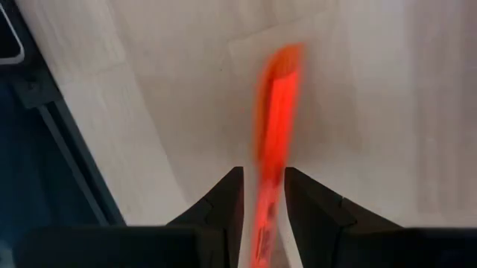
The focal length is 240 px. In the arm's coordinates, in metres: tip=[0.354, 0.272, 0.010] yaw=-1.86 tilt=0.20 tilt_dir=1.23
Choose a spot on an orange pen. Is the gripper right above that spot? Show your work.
Orange pen: pixel (279, 85)
Going straight down, the gripper lands at: (263, 171)
Offset right in the image ~ 0.005 m
Offset up in the image ~ 0.040 m
Image right, in the arm's axes = (cos(yaw), sin(yaw)) = (cos(-1.86), sin(-1.86)) = (-0.285, -0.958)
Image up, in the arm's axes = (-sin(yaw), cos(yaw)) = (0.958, -0.285)
Move = offset right * image right + offset up * image up = 0.005 * (-0.285, -0.958) + 0.040 * (0.958, -0.285) = (0.037, -0.016) m
New position = tip + move = (0.354, 0.272) + (0.037, -0.016) = (0.391, 0.256) m
Distance to move = sqrt(0.037**2 + (-0.016)**2) = 0.040 m
Lined up (within 0.02 m)? 0.040 >= 0.02, so no
